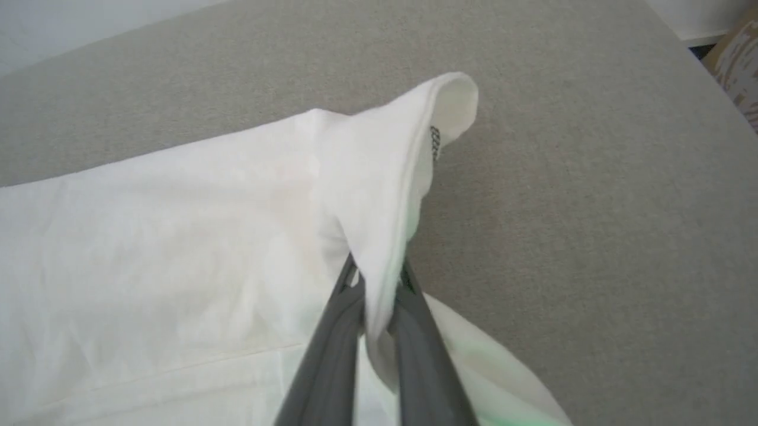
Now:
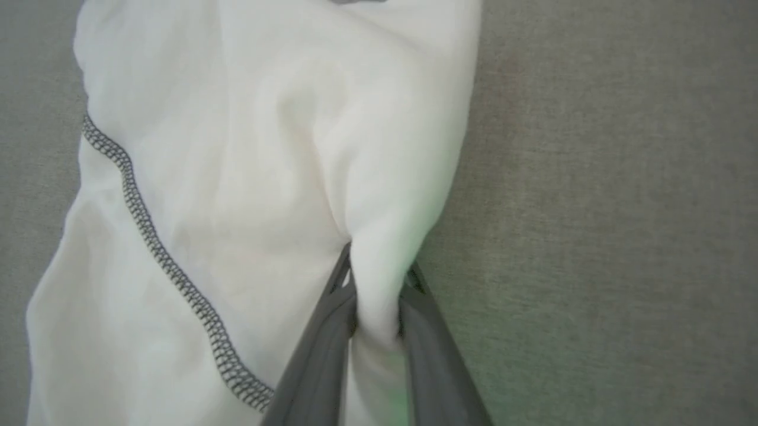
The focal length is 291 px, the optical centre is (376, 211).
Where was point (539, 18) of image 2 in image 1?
[278, 96]
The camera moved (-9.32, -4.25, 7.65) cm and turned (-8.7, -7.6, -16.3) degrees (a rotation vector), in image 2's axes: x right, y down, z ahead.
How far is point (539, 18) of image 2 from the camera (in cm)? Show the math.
Match in image 1: (278, 96)
Lens distortion: small
With the camera's turn undone = (278, 96) rotated by (8.7, 7.6, 16.3) degrees = (357, 27)
Shift in x = 357 - 539 = -182 px
Pixels from centre = 357 - 376 = -19 px
Depth = (focal length * move right - pixels from centre * move ahead) / shift = (291 * (-9.32) - (-19) * 7.65) / (-182) = (-2712.12 - (-145.35)) / (-182) = -2566.77 / (-182) = 14.1 cm
